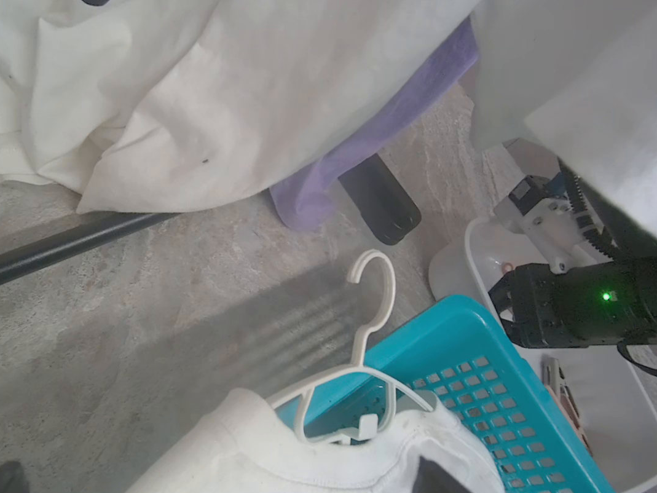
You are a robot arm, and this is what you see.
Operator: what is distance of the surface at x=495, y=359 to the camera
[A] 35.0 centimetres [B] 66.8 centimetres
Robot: [A]
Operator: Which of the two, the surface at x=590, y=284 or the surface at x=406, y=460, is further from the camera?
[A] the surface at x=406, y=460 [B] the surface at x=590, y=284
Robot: [B]
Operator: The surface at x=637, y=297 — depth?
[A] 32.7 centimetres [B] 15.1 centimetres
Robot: [A]
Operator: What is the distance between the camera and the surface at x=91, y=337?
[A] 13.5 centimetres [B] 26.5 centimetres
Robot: [B]
